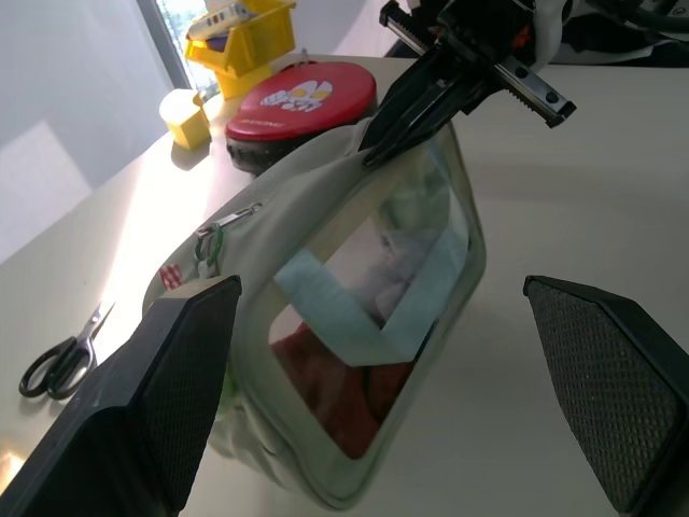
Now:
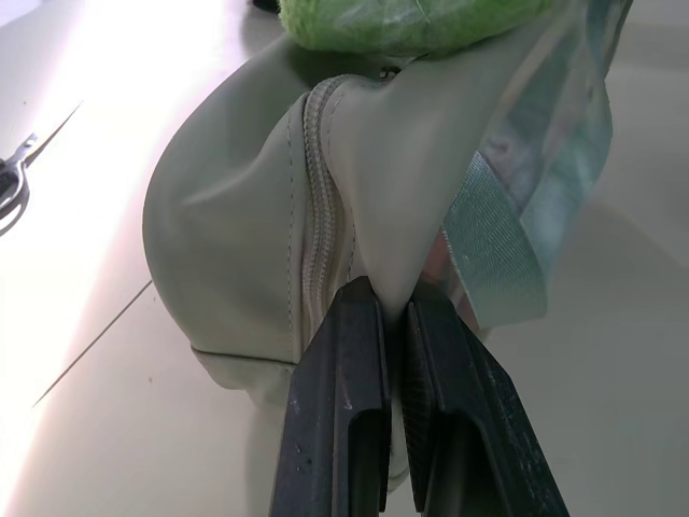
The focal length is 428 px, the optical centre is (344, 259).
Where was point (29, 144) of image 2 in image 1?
[94, 321]
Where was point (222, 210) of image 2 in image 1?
[273, 415]
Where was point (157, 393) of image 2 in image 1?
out of view
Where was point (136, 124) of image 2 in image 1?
hidden
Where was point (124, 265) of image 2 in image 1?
hidden
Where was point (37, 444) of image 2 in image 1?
out of view
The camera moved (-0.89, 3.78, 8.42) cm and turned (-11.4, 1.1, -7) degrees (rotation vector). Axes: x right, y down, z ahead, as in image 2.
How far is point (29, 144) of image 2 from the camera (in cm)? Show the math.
In image 1: (94, 321)
Lens distortion: small
With the camera's turn undone = (94, 321) rotated by (11.4, -1.1, 7) degrees = (83, 204)
Shift in y = 204 - 144 = 60 px
Pixels from centre = 204 - 259 = -55 px
Depth = (focal length · move down - pixels from centre · move ahead) / shift = (428 · 3.78 - (-55) · 8.42) / 60 = (1617.84 - (-463.1)) / 60 = 2080.94 / 60 = 34.7 cm
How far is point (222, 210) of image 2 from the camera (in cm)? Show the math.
In image 1: (273, 415)
Lens distortion: small
With the camera's turn undone = (273, 415) rotated by (11.4, -1.1, 7) degrees = (255, 315)
Shift in y = 315 - 210 = 105 px
Pixels from centre = 315 - 259 = 56 px
Depth = (focal length · move down - pixels from centre · move ahead) / shift = (428 · 3.78 - 56 · 8.42) / 105 = (1617.84 - 471.52) / 105 = 1146.32 / 105 = 10.9 cm
